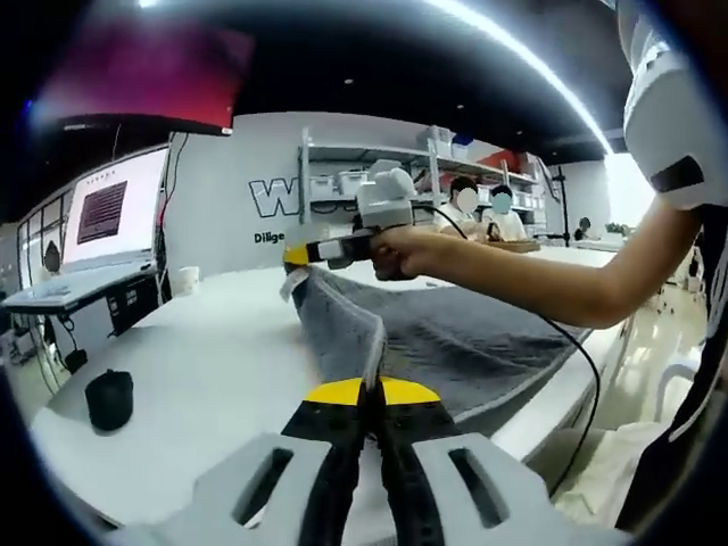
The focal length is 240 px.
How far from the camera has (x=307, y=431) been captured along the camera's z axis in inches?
2.49

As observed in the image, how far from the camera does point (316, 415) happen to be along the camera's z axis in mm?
72

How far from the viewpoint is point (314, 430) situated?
0.064m
